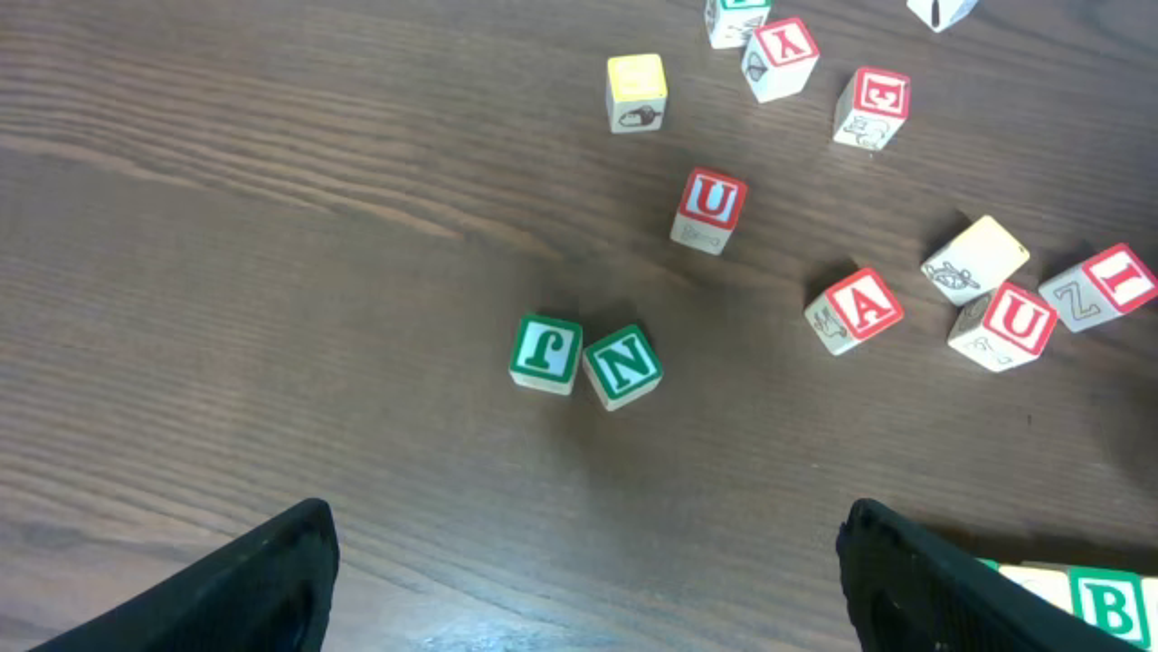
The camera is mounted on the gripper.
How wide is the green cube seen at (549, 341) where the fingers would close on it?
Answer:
3 centimeters
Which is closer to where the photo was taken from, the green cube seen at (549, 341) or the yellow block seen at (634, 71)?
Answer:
the green cube
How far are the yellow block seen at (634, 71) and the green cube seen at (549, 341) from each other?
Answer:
16 centimeters
